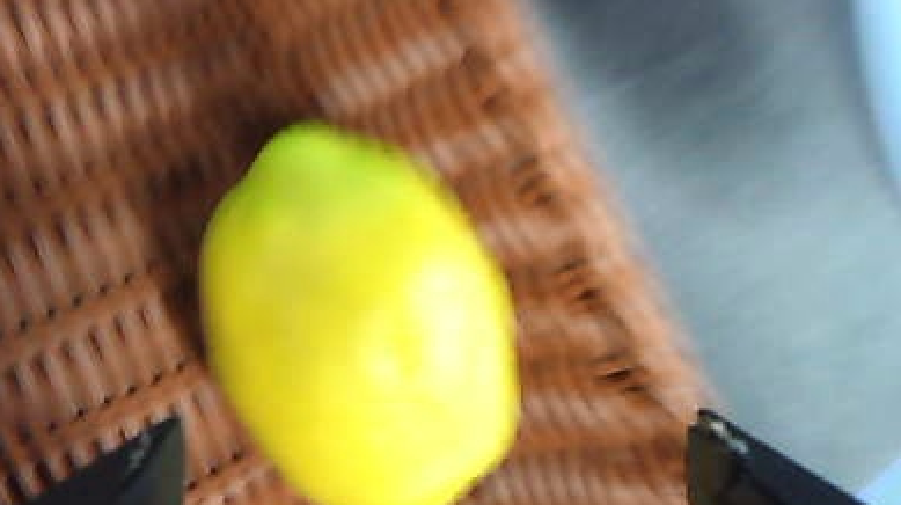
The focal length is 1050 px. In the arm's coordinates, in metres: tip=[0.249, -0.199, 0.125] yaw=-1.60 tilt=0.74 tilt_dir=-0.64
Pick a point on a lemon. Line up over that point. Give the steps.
Lemon: pixel (357, 323)
Where the gripper would land: (279, 460)
Gap right in the picture: about 0.008 m
Gap up in the picture: about 0.022 m
Picture right, in the arm's axes = (cos(yaw), sin(yaw)) = (cos(-1.60), sin(-1.60)) = (-0.029, -1.000)
Picture up, in the arm's axes = (-sin(yaw), cos(yaw)) = (1.000, -0.029)
Move = gap right * picture right + gap up * picture up = 0.008 * (-0.029, -1.000) + 0.022 * (1.000, -0.029) = (0.022, -0.009) m
New position = tip + move = (0.249, -0.199) + (0.022, -0.009) = (0.271, -0.208) m
Length of the move = sqrt(0.022^2 + (-0.009)^2) = 0.024 m
Lined up before the move (within 0.02 m)? 0.024 >= 0.02, so no
